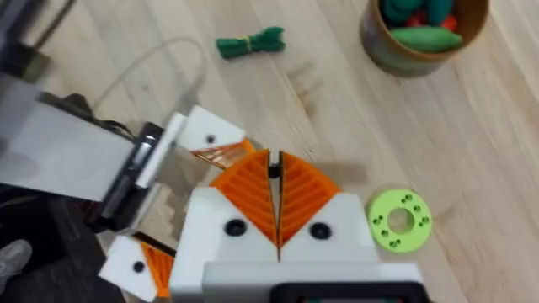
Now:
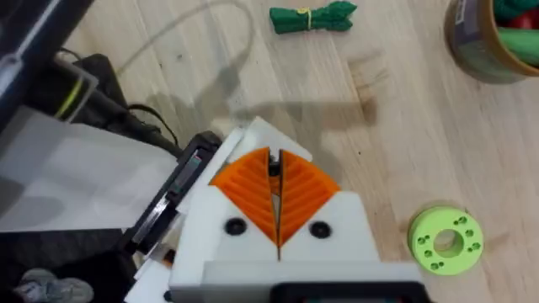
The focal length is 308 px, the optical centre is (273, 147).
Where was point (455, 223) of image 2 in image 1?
[402, 201]
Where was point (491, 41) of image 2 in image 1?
[386, 39]
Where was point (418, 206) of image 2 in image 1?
[368, 191]
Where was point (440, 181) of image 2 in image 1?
[383, 166]
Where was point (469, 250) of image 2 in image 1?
[420, 225]
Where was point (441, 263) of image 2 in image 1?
[398, 241]
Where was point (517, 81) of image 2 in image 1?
[430, 72]
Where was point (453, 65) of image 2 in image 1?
[375, 67]
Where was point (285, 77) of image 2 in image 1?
[237, 93]
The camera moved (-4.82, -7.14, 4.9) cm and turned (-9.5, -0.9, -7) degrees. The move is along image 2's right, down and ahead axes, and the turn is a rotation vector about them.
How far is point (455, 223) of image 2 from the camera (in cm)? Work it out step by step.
In image 1: (402, 201)
Lens distortion: small
Corrected for the turn = (402, 201) rotated by (9.5, 0.9, 7) degrees = (401, 165)
Shift in y = 165 - 223 = -58 px
Pixels from centre = 165 - 147 = 18 px
Depth = (focal length × move down - pixels from centre × move ahead) / shift = (308 × (-7.14) - 18 × 4.9) / (-58) = (-2199.12 - 88.2) / (-58) = -2287.32 / (-58) = 39.4 cm
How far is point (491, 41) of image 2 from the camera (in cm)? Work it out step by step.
In image 1: (386, 39)
Lens distortion: small
Corrected for the turn = (386, 39) rotated by (9.5, 0.9, 7) degrees = (417, -7)
Shift in x = 417 - 491 = -74 px
Pixels from centre = 417 - 273 = 144 px
Depth = (focal length × move right - pixels from centre × move ahead) / shift = (308 × (-4.82) - 144 × 4.9) / (-74) = (-1484.56 - 705.6) / (-74) = -2190.16 / (-74) = 29.6 cm
